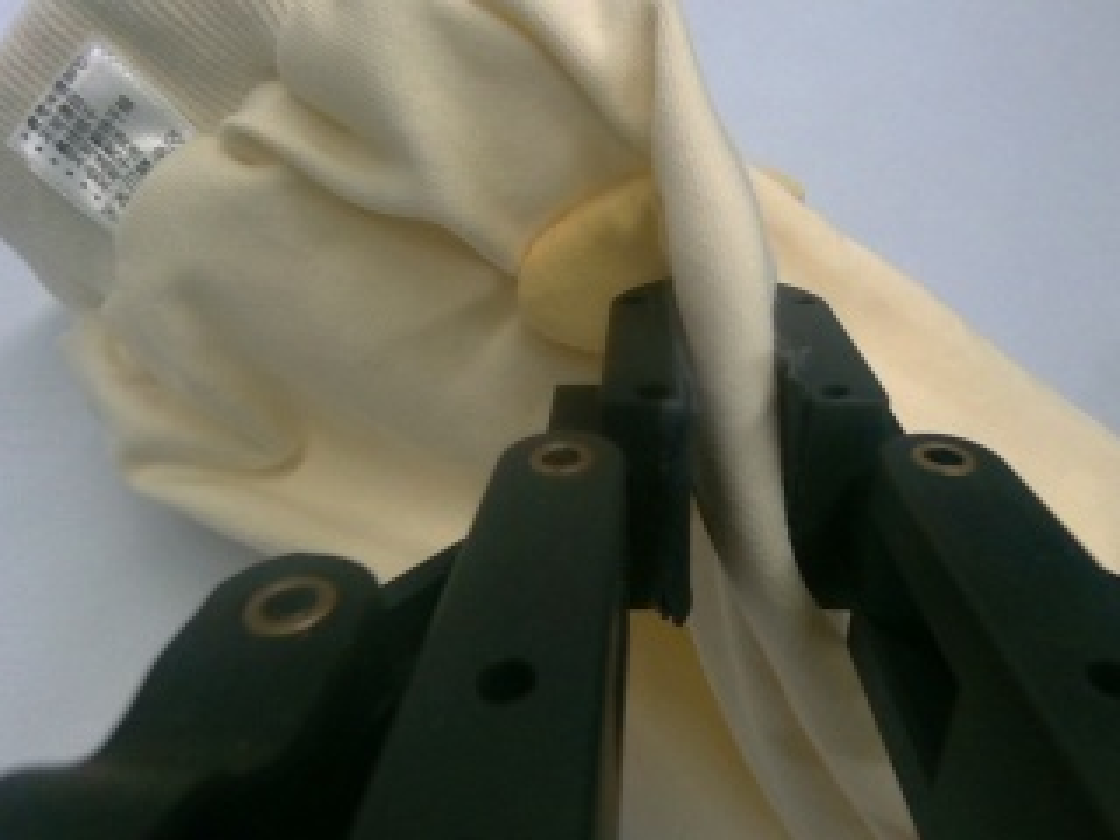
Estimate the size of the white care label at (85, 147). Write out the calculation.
Real size ≈ 2.1 cm
Edges: (54, 186), (141, 81)
Size in pixels = √((141 - 54)² + (186 - 81)²) = 136 px
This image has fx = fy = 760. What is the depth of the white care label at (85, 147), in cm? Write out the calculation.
Depth = focal length · real size / size in pixels = 760 · 2.1 / 136 = 11.7 cm
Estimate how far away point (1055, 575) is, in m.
0.063
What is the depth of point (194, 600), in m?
0.146
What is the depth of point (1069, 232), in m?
0.280
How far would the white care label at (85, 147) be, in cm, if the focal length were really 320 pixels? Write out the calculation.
Depth = focal length · real size / size in pixels = 320 · 2.1 / 136 = 4.9 cm
